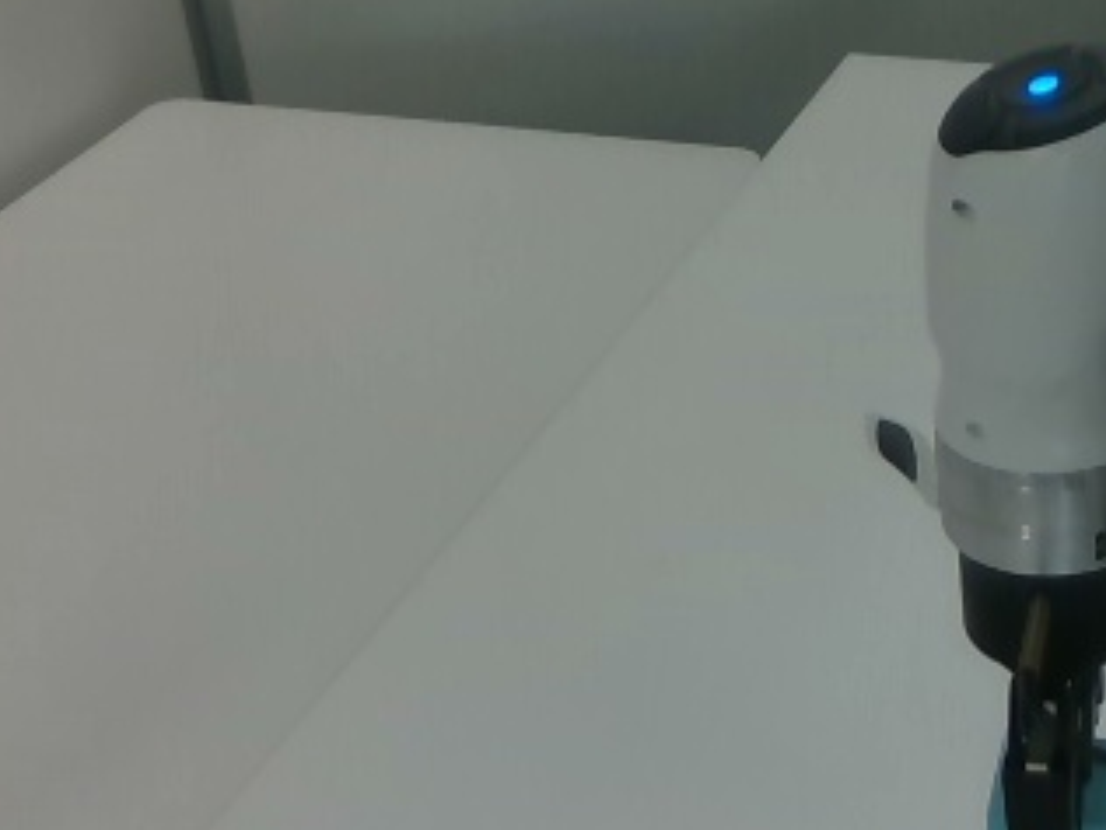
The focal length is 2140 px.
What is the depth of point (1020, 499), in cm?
77.8
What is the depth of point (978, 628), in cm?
84.3
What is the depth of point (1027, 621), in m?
0.822
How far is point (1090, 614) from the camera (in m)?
0.817
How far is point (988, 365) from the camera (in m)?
0.748
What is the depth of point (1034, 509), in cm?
77.9
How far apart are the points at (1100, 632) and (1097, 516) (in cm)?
6.1
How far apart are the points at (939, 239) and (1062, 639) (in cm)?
17.2
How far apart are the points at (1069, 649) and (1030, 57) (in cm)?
22.6
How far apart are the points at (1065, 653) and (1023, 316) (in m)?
0.155
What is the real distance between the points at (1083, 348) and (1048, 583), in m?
0.123
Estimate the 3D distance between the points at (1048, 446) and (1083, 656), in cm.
10.5
